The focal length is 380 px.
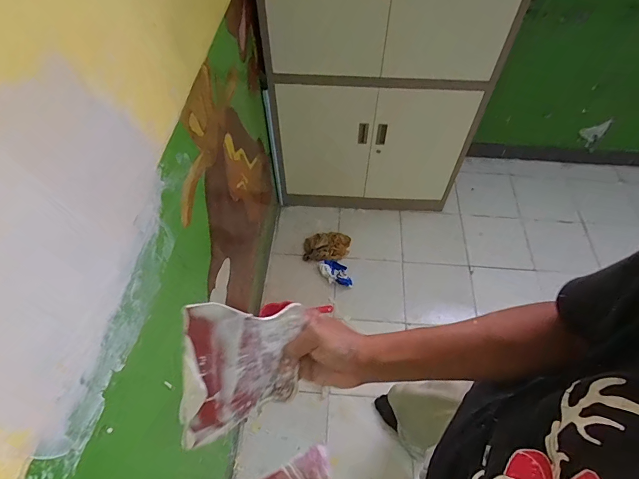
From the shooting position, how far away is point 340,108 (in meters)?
1.469

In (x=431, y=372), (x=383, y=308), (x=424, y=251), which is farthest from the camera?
(x=424, y=251)

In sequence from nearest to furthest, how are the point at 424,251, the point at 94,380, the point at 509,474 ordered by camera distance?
the point at 509,474 < the point at 94,380 < the point at 424,251

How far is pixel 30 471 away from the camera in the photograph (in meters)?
0.406

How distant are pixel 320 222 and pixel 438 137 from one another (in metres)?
0.697

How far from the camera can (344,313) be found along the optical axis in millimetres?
1609

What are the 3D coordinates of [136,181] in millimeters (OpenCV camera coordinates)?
(-285, -91, 596)

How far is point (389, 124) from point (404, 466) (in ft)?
4.136

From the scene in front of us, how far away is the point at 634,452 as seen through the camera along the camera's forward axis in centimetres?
23.5

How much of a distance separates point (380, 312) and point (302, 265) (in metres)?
0.410

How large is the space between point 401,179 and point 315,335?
4.834 feet

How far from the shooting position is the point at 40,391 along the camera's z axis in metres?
0.413

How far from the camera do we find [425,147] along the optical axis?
1.664m

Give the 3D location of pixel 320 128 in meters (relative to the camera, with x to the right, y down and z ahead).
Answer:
(0.006, -0.458, 1.577)

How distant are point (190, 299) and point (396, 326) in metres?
1.003

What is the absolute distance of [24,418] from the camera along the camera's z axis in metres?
0.392

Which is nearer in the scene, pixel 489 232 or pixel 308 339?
pixel 308 339

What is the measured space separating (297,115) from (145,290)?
1081 mm

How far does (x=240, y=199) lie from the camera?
1206 millimetres

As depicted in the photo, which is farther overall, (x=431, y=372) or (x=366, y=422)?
(x=366, y=422)

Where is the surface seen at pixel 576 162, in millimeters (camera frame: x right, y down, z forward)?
(1449, -434, 2118)

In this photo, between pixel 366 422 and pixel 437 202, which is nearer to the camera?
pixel 366 422

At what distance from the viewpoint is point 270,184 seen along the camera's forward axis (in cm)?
178.9
